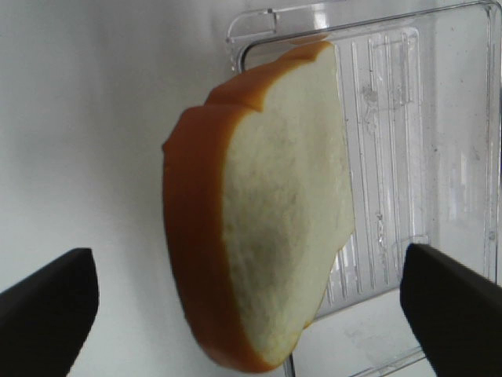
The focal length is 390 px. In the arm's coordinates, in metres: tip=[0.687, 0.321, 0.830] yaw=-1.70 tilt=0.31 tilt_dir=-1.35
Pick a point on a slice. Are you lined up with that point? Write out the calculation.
Slice: pixel (259, 212)
Going straight down, the gripper lands at: (249, 273)
Error right in the image ≈ 0.001 m
Error up in the image ≈ 0.021 m
Image right, in the arm's axes = (cos(yaw), sin(yaw)) = (cos(-1.70), sin(-1.70)) = (-0.129, -0.992)
Image up, in the arm's axes = (-sin(yaw), cos(yaw)) = (0.992, -0.129)
Move = error right × image right + error up × image up = 0.001 × (-0.129, -0.992) + 0.021 × (0.992, -0.129) = (0.021, -0.004) m
New position = tip + move = (0.687, 0.321) + (0.021, -0.004) = (0.708, 0.317) m
Distance to move = √(0.021² + (-0.004)²) = 0.021 m
Lined up (within 0.02 m)? 0.021 ≥ 0.02, so no
